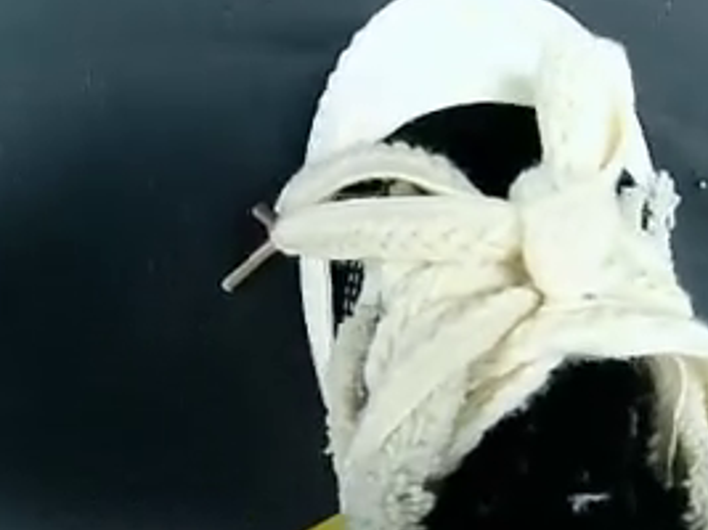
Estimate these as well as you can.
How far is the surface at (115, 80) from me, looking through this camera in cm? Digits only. 15.9
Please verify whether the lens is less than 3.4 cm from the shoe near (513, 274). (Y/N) N
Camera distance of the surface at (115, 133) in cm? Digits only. 15.8
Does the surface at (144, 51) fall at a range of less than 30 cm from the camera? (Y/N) Y
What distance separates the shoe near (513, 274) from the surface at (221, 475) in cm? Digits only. 11.3
